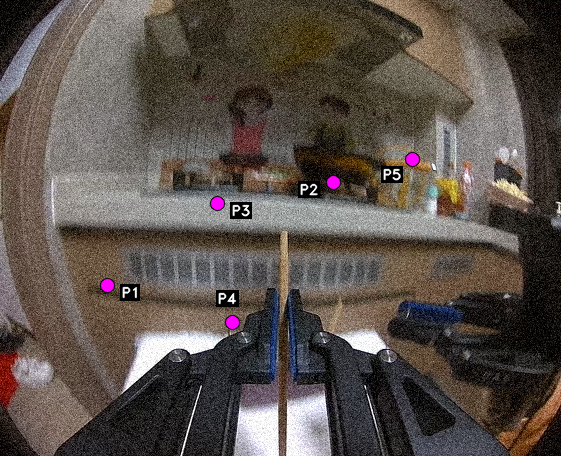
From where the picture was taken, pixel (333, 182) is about 25.2 inches away.
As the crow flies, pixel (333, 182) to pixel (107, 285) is 26.9 inches.
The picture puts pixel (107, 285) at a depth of 14.4 inches.
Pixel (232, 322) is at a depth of 17.6 inches.
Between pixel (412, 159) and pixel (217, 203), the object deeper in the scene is pixel (412, 159).
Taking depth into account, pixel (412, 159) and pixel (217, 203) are 46.0 inches apart.
